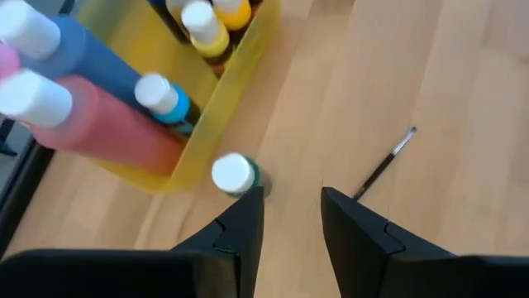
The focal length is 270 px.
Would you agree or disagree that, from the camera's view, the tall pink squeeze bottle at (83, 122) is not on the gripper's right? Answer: agree
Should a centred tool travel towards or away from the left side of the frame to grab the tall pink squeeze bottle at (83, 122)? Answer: towards
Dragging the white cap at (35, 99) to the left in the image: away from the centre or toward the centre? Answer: away from the centre
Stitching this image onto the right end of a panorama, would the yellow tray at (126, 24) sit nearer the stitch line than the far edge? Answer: yes
